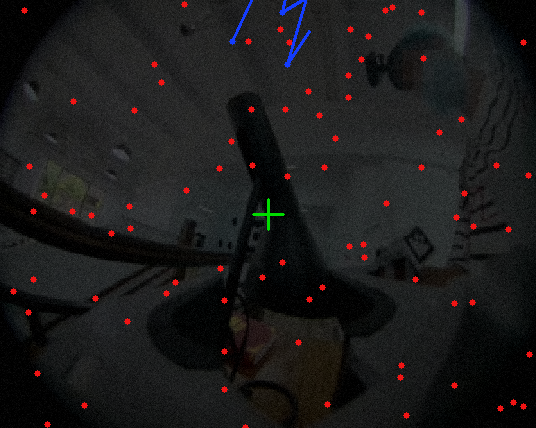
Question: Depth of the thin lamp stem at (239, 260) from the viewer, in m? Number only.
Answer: 0.11

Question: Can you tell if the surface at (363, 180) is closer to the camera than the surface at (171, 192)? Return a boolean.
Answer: True

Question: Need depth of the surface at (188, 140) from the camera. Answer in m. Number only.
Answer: 3.07

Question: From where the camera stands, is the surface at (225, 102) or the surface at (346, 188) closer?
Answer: surface at (225, 102)

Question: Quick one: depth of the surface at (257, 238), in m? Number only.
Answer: 3.56

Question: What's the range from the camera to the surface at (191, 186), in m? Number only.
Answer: 3.01

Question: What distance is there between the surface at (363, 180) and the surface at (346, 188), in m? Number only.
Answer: 1.32

